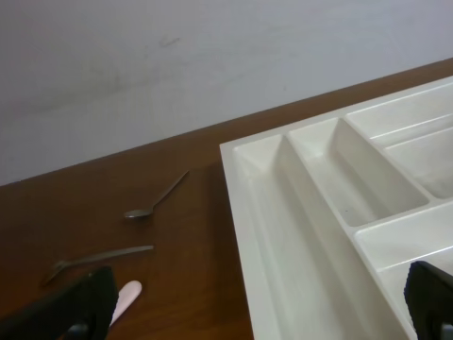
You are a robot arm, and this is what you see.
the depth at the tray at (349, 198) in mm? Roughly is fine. About 361mm
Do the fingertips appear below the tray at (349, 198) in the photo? Yes
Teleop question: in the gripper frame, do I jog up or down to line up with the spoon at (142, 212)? Down
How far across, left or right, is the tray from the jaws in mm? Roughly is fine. Right 101mm
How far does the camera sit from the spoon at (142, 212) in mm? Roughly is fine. About 421mm
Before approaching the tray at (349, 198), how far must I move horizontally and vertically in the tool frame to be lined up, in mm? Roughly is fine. Right 101mm; down 116mm
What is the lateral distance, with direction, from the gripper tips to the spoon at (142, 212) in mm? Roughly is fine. Left 168mm
